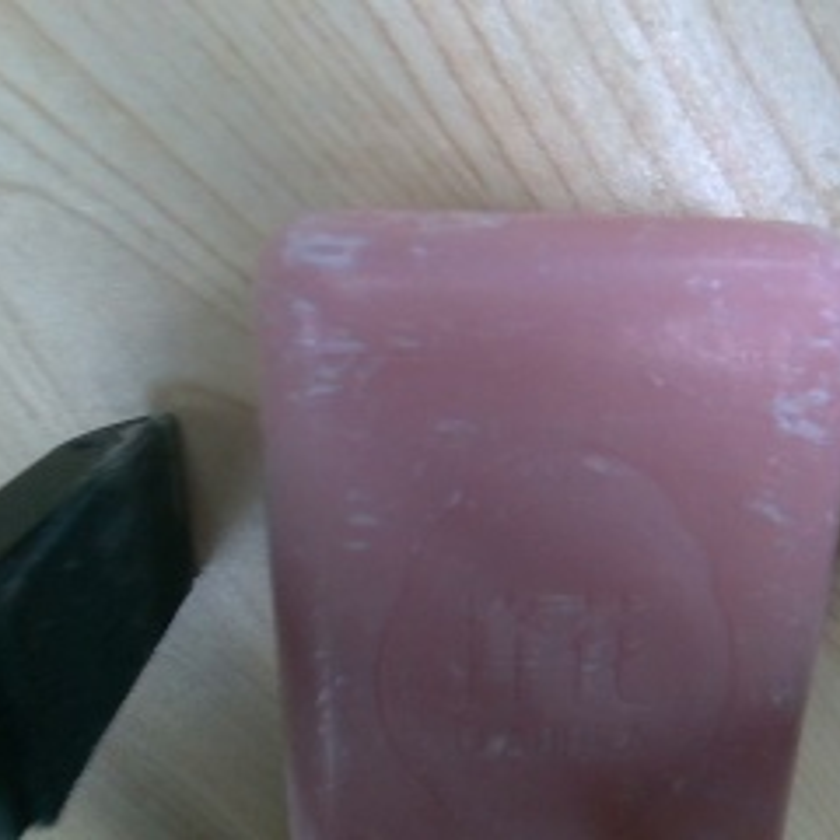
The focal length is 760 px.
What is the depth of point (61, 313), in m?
0.087
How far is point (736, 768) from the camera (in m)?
0.068
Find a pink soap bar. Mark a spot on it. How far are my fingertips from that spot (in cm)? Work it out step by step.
Where the fingertips would meet: pixel (555, 478), depth ≈ 11.2 cm
Pink soap bar: pixel (561, 386), depth ≈ 5.8 cm
Ahead = object depth - fingertip depth = 5.8 - 11.2 = -5.4 cm
Right of the fingertips ≈ -0.4 cm
Down from the fingertips ≈ -1.1 cm
Straight-line distance = √(ahead² + right² + down²) = √((-5.4)² + (-0.4)² + (-1.1)²) = 5.5 cm
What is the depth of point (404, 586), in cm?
6.2
